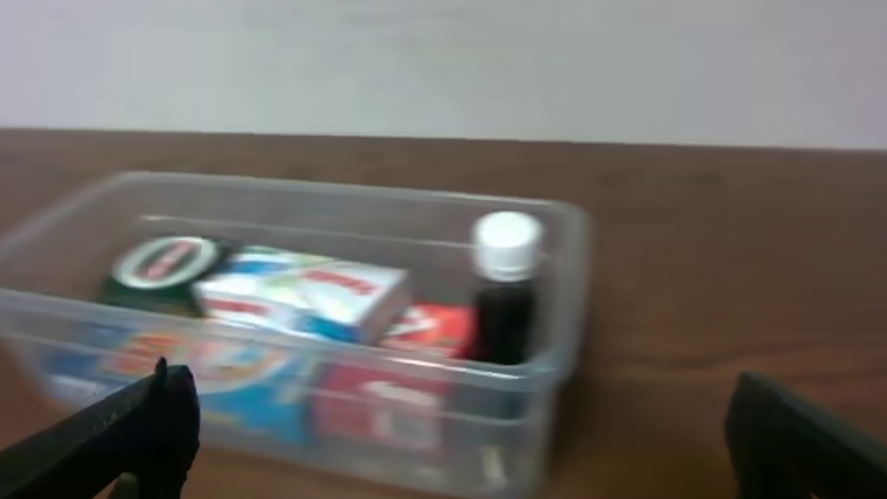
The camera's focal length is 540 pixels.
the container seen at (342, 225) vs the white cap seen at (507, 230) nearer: the white cap
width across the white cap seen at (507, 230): 2.8 cm
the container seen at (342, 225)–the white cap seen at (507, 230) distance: 13.1 cm
